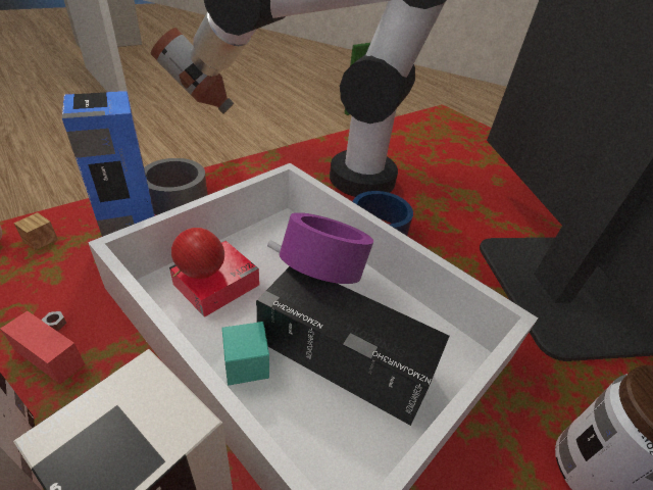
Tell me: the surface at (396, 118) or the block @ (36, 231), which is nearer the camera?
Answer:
block @ (36, 231)
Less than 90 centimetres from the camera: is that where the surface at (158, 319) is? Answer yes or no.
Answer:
yes
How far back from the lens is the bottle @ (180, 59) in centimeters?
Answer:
73.0
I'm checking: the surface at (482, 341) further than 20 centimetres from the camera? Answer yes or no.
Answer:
yes
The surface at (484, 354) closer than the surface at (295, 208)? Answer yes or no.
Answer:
yes
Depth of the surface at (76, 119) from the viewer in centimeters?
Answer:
44.3
